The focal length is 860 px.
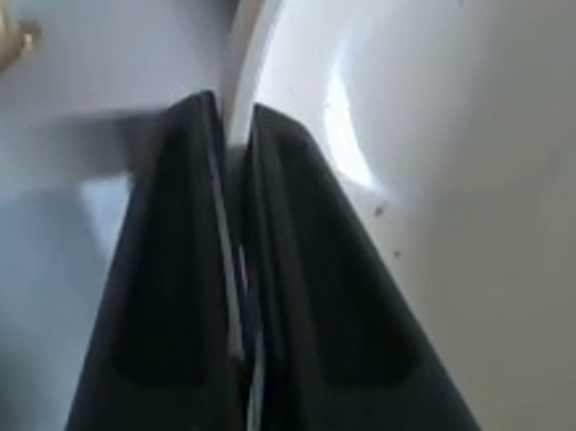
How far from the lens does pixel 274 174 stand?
0.343 feet

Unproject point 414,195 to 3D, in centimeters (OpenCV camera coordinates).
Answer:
(2.4, -0.4, 17.1)

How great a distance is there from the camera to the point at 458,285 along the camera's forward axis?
0.579 ft

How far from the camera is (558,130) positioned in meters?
0.18

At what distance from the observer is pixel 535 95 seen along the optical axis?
0.568 ft

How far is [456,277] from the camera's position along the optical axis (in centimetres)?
17.7

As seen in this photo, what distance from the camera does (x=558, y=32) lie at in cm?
16.9

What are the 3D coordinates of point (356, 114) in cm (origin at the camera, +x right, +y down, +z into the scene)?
(1.2, -1.9, 15.9)

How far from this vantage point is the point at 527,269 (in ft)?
0.59

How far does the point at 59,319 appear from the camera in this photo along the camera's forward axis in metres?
1.04

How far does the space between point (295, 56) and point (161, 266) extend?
2.35 inches

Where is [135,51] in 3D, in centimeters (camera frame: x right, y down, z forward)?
(-12.7, -13.6, 69.0)

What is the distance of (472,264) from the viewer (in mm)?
178
